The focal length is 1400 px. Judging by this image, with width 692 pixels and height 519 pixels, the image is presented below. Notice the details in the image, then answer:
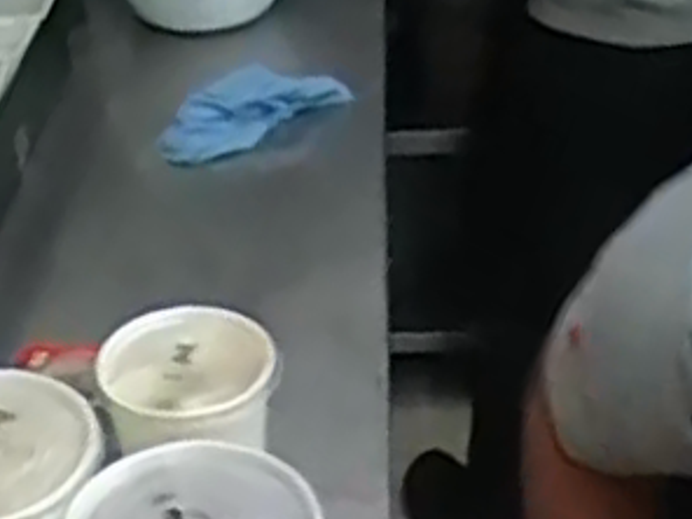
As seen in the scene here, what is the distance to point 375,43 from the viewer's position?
143.7cm

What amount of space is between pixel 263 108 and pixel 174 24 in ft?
0.78

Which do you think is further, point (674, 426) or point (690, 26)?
point (690, 26)

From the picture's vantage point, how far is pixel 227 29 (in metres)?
1.43

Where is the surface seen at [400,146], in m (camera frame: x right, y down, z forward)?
(0.084, -0.176, 2.193)

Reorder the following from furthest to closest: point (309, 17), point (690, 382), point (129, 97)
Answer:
point (129, 97) > point (309, 17) > point (690, 382)

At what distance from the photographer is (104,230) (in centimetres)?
181.3

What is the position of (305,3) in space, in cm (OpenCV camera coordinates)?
(-4.1, -25.3, 139.2)

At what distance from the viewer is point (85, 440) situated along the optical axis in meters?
0.79

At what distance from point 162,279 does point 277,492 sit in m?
1.12

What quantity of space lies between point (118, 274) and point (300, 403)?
3.325 feet

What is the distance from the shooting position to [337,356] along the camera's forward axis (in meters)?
0.96

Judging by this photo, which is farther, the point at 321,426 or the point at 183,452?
the point at 321,426

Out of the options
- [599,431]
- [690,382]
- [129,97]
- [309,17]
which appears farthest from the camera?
[129,97]

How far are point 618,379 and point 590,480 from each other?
128mm

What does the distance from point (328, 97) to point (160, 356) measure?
1.527ft

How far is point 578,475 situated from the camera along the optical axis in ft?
2.78

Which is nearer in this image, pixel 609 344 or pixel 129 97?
pixel 609 344

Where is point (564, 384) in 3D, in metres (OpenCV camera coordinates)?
(0.121, 0.070, 0.788)

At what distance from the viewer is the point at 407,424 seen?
6.872ft

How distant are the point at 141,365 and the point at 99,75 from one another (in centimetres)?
75.0

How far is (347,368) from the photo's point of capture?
3.154ft

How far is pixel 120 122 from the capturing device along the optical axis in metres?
1.60
